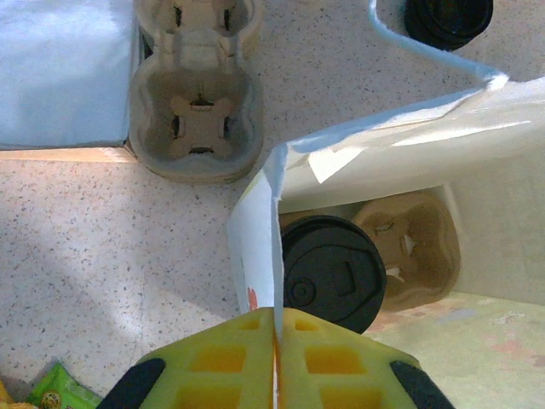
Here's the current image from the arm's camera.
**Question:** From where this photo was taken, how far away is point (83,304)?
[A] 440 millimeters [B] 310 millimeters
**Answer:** B

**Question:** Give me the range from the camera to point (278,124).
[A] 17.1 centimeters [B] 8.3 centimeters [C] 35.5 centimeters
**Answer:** C

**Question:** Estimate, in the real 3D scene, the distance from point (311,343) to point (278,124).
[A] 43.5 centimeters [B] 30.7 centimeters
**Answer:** B

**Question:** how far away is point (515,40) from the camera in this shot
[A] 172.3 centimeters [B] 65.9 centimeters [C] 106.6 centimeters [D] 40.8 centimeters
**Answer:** D

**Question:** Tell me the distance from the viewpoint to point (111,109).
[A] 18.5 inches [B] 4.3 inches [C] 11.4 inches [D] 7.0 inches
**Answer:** C

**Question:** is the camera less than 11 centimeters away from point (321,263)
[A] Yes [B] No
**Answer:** B

